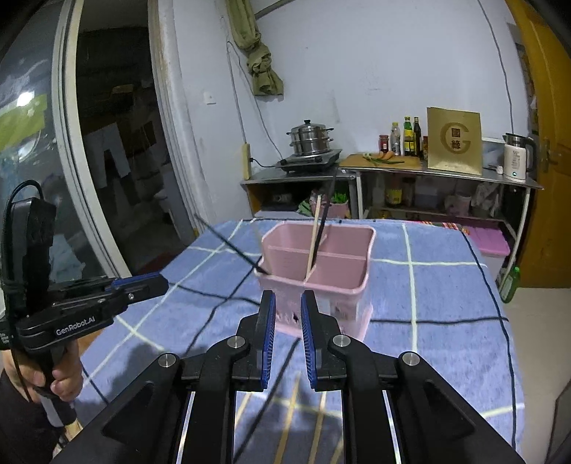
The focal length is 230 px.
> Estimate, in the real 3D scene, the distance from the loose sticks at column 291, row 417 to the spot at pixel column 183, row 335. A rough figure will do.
238 mm
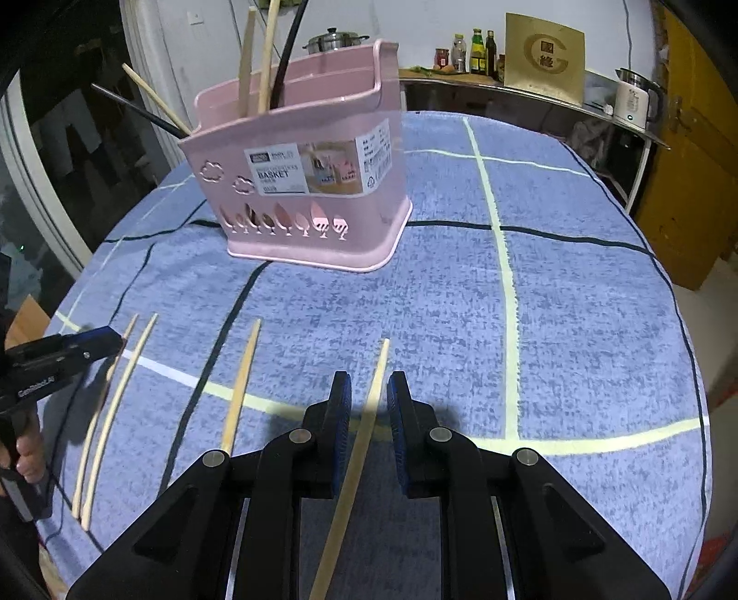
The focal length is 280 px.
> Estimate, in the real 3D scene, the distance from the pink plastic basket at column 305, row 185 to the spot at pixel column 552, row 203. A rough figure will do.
220 mm
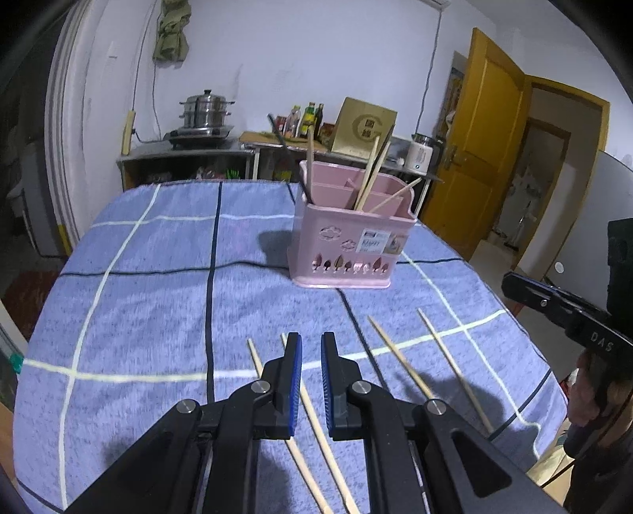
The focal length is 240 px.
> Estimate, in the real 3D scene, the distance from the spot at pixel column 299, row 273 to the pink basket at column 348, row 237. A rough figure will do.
78 mm
